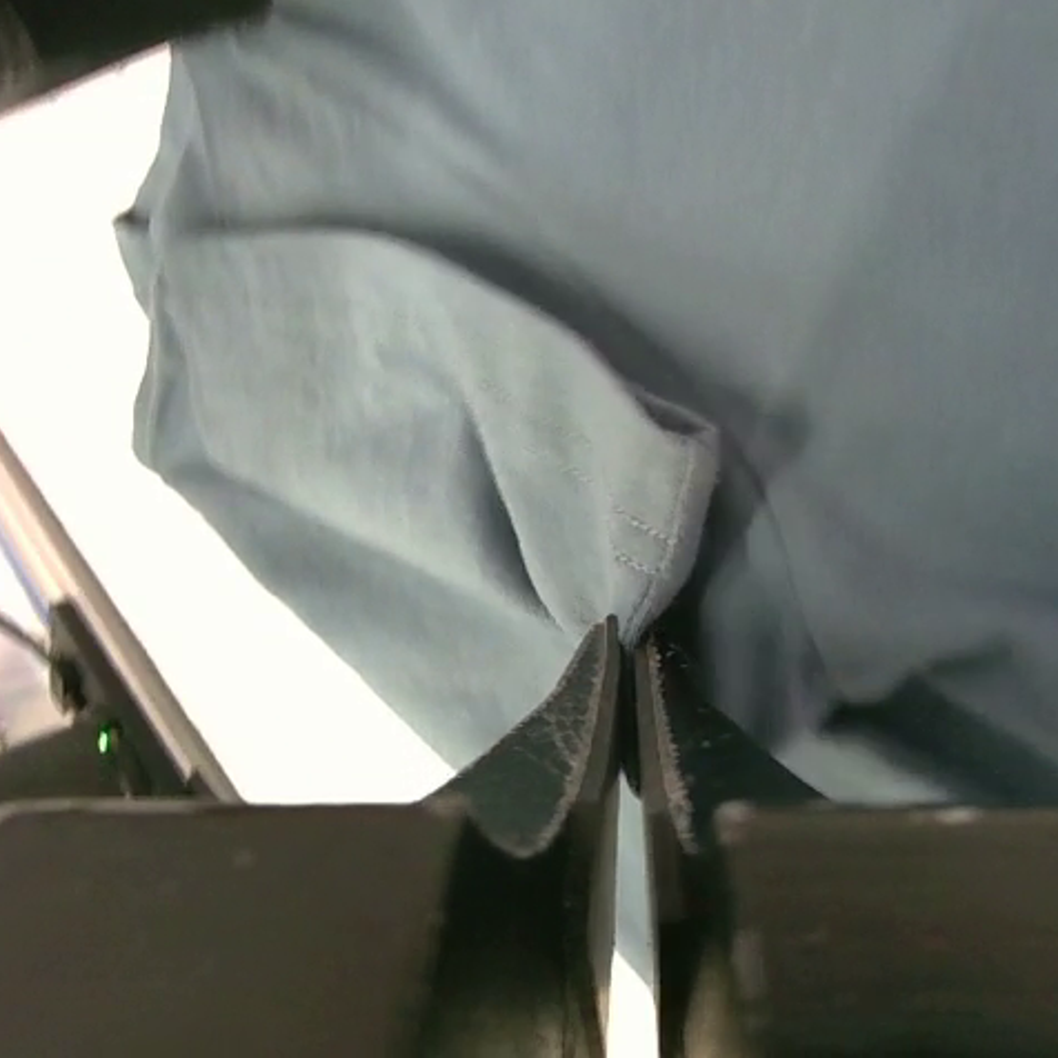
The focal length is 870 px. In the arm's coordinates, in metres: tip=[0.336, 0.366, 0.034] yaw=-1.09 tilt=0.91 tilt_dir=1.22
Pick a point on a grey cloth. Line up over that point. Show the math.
Grey cloth: pixel (972, 274)
Spot straight below the gripper: (680, 626)
Offset right in the image ≈ 0.048 m
Offset up in the image ≈ 0.060 m
Image right, in the arm's axes = (cos(yaw), sin(yaw)) = (cos(-1.09), sin(-1.09)) = (0.462, -0.887)
Image up, in the arm's axes = (-sin(yaw), cos(yaw)) = (0.887, 0.462)
Move = offset right · image right + offset up · image up = 0.048 · (0.462, -0.887) + 0.060 · (0.887, 0.462) = (0.075, -0.015) m
Target = tip + move = (0.336, 0.366) + (0.075, -0.015) = (0.411, 0.351) m
Length of the move = √(0.075² + (-0.015)²) = 0.076 m
Lined up to begin with (within 0.02 m)? 0.076 ≥ 0.02, so no
